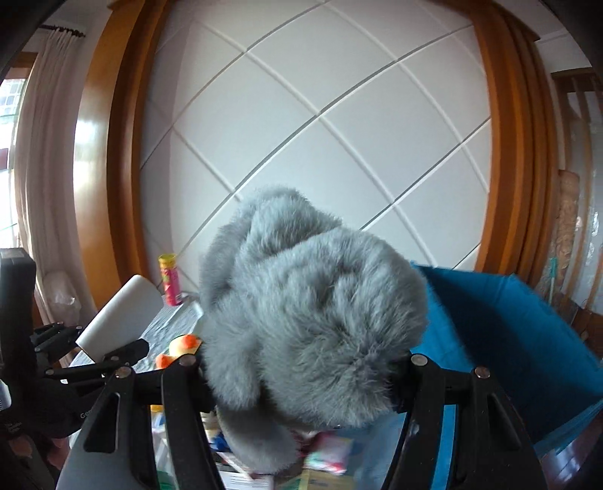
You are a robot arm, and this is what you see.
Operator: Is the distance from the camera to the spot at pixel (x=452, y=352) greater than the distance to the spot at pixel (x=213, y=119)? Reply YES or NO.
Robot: NO.
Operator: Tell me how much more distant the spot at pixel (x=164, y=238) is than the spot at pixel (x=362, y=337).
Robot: Around 806 millimetres.
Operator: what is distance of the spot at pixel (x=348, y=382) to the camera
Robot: Around 66 millimetres.
